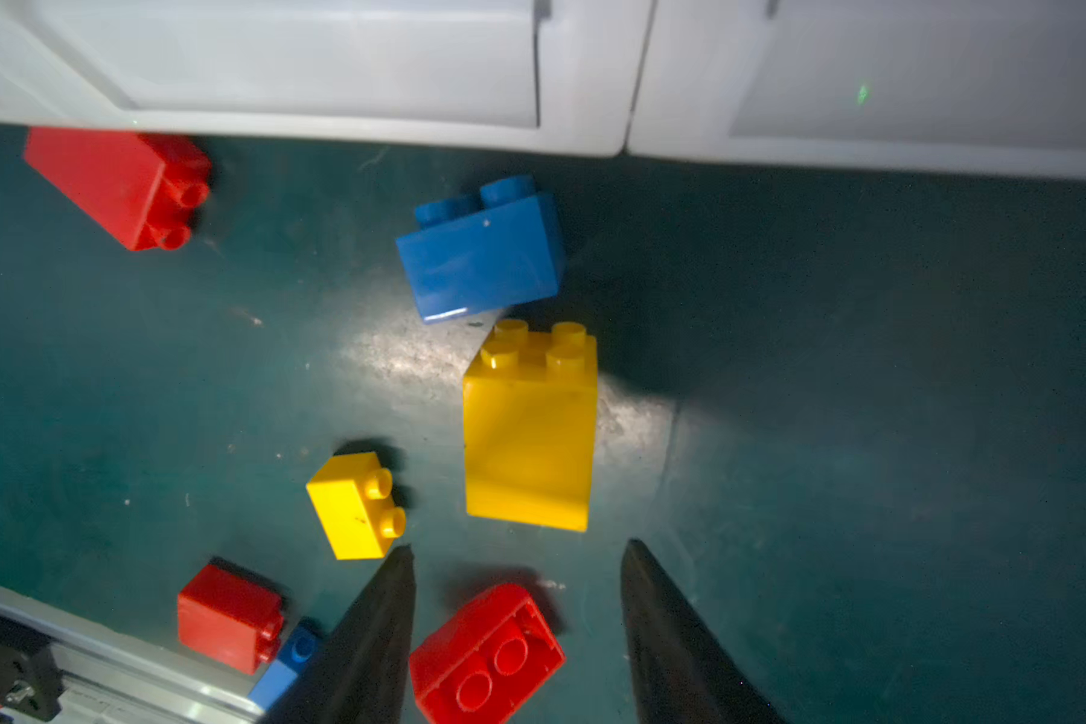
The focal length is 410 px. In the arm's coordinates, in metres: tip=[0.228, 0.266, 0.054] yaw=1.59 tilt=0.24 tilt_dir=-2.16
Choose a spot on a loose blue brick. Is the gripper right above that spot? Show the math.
Loose blue brick: pixel (483, 262)
Where the gripper would land: (512, 531)
Offset right in the picture ≈ -0.007 m
Offset up in the picture ≈ 0.065 m
Picture right, in the arm's axes = (cos(yaw), sin(yaw)) = (cos(1.59), sin(1.59)) = (-0.019, 1.000)
Picture up, in the arm's axes = (-sin(yaw), cos(yaw)) = (-1.000, -0.019)
Move = offset right * picture right + offset up * picture up = -0.007 * (-0.019, 1.000) + 0.065 * (-1.000, -0.019) = (-0.065, -0.008) m
Target = tip + move = (0.228, 0.266) + (-0.065, -0.008) = (0.163, 0.258) m
Distance to move = sqrt((-0.065)^2 + (-0.008)^2) = 0.065 m
Lined up (within 0.02 m)? 0.065 >= 0.02, so no
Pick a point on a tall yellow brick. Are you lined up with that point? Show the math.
Tall yellow brick: pixel (529, 439)
Where the gripper would land: (512, 531)
Offset right in the picture ≈ 0.004 m
Offset up in the picture ≈ 0.026 m
Picture right, in the arm's axes = (cos(yaw), sin(yaw)) = (cos(1.59), sin(1.59)) = (-0.019, 1.000)
Picture up, in the arm's axes = (-sin(yaw), cos(yaw)) = (-1.000, -0.019)
Move = offset right * picture right + offset up * picture up = 0.004 * (-0.019, 1.000) + 0.026 * (-1.000, -0.019) = (-0.026, 0.004) m
Target = tip + move = (0.228, 0.266) + (-0.026, 0.004) = (0.202, 0.270) m
Distance to move = sqrt((-0.026)^2 + 0.004^2) = 0.026 m
Lined up (within 0.02 m)? 0.026 >= 0.02, so no
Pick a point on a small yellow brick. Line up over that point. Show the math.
Small yellow brick: pixel (353, 505)
Where the gripper would land: (512, 531)
Offset right in the picture ≈ -0.057 m
Offset up in the picture ≈ -0.016 m (as if seen from straight overhead; perspective puts the point's pixel above the landing spot)
Picture right, in the arm's axes = (cos(yaw), sin(yaw)) = (cos(1.59), sin(1.59)) = (-0.019, 1.000)
Picture up, in the arm's axes = (-sin(yaw), cos(yaw)) = (-1.000, -0.019)
Move = offset right * picture right + offset up * picture up = -0.057 * (-0.019, 1.000) + (-0.016) * (-1.000, -0.019) = (0.017, -0.057) m
Target = tip + move = (0.228, 0.266) + (0.017, -0.057) = (0.245, 0.209) m
Distance to move = sqrt(0.017^2 + (-0.057)^2) = 0.059 m
Lined up already (within 0.02 m)? 0.059 >= 0.02, so no
